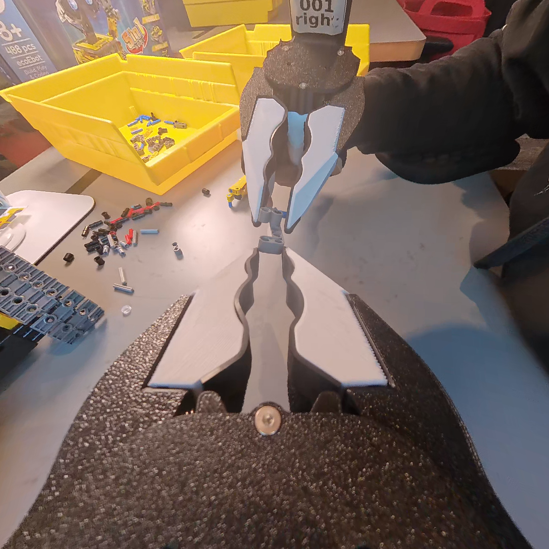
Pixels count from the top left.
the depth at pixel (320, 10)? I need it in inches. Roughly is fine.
6in or so.
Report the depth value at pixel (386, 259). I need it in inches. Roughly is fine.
The depth is 10in.
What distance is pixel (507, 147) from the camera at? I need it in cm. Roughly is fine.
Estimated at 29cm.
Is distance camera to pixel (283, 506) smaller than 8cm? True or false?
true
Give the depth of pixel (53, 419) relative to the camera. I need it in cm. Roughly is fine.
18cm.
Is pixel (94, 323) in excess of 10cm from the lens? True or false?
true
